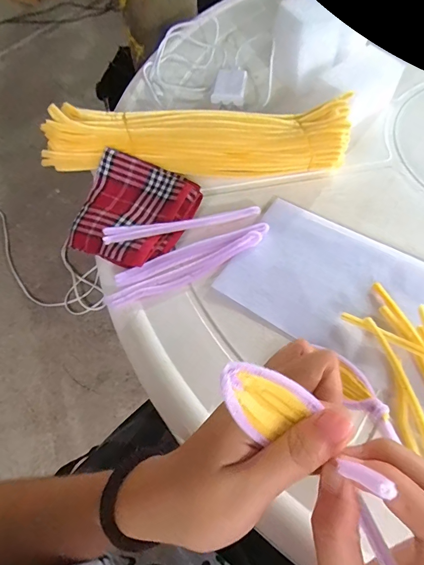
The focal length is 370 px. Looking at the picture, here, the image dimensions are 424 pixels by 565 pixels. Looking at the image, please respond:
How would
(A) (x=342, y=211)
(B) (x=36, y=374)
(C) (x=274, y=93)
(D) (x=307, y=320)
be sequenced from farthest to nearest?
(B) (x=36, y=374) > (C) (x=274, y=93) > (A) (x=342, y=211) > (D) (x=307, y=320)

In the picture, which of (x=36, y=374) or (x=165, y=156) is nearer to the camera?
(x=165, y=156)

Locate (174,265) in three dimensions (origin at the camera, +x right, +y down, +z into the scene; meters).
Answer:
(-0.034, -0.015, 0.335)

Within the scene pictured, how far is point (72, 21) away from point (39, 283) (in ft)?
4.364

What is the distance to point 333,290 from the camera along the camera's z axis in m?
0.322

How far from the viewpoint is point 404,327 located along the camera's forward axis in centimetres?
29.6

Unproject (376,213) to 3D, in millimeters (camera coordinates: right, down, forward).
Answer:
(160, -67, 361)

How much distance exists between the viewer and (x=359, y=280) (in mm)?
322

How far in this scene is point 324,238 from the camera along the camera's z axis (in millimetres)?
345

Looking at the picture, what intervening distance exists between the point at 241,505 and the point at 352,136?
382 millimetres

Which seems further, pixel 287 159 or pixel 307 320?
pixel 287 159

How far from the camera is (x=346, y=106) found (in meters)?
0.352

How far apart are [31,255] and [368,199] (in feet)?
3.817

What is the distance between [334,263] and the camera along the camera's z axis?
1.092 ft

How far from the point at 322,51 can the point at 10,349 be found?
3.646ft

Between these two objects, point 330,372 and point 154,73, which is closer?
point 330,372

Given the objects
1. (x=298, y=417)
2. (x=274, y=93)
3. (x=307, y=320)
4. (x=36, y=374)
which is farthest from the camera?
(x=36, y=374)

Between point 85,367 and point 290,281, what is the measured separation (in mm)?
898

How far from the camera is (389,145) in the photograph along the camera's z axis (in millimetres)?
402

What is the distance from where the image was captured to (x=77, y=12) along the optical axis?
1.739 m

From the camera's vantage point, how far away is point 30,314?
1.158 m

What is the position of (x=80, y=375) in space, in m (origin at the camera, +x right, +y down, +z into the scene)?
(-0.378, 0.266, 1.066)

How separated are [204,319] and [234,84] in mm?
282
